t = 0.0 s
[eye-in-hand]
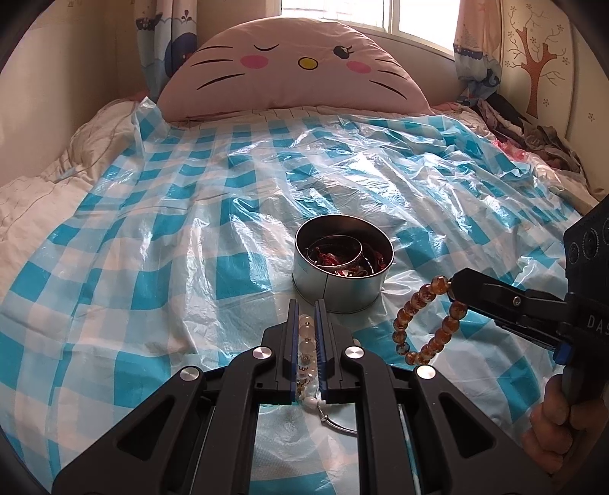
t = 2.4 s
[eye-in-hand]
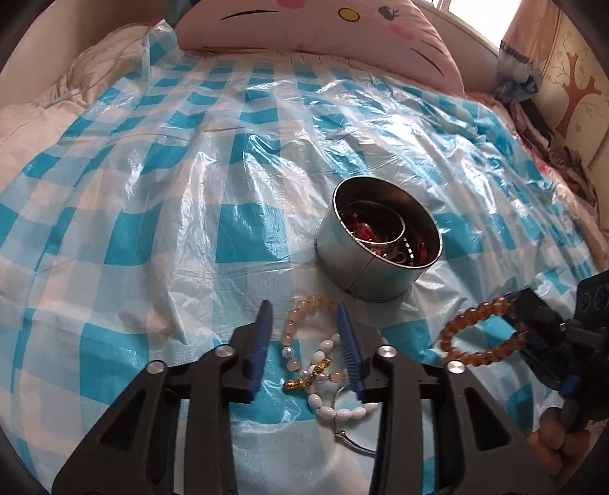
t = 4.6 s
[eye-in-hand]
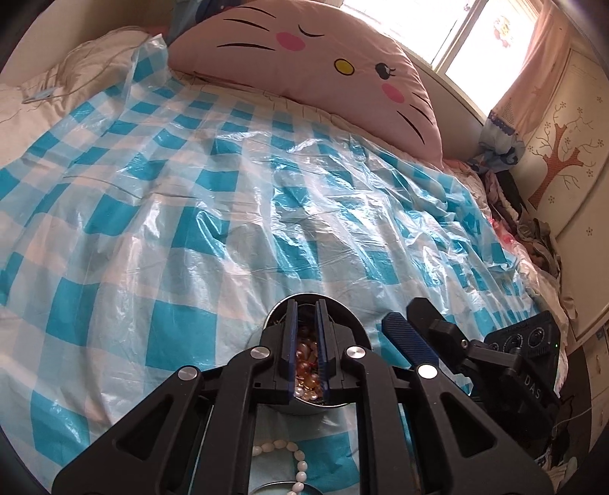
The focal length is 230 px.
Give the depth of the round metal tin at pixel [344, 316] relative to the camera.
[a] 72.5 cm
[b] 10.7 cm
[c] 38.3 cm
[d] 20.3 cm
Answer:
d
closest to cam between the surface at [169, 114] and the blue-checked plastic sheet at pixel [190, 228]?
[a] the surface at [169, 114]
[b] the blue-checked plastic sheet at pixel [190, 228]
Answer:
b
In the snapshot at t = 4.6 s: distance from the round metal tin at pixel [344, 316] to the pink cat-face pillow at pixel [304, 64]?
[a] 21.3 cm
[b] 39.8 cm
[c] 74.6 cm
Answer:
c
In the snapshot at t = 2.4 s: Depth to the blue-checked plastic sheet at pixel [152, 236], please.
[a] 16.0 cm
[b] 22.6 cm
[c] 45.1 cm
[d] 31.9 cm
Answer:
a
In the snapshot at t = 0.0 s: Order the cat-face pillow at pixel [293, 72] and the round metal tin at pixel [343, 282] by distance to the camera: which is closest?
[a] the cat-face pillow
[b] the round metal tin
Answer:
b
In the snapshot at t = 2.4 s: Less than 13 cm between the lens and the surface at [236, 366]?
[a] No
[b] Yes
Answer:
b
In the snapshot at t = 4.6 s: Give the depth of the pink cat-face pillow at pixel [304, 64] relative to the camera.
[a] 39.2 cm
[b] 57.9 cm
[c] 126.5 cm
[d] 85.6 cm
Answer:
b
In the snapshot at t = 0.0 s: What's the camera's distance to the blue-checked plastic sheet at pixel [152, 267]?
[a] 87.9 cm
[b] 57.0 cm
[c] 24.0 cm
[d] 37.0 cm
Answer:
c
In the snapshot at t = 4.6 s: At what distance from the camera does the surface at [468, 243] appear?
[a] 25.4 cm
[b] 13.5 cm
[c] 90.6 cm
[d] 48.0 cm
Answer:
d
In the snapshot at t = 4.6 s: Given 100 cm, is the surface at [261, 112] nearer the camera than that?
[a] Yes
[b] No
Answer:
a
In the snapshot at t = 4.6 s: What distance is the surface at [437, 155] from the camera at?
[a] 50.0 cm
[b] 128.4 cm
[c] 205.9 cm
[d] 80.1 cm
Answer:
d
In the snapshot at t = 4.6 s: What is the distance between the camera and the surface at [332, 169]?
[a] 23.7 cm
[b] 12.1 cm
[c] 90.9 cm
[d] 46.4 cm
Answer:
d
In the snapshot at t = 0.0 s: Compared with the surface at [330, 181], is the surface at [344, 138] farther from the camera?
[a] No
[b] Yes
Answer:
b
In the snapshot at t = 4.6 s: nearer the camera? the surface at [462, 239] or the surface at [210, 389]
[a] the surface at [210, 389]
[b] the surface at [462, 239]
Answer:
a
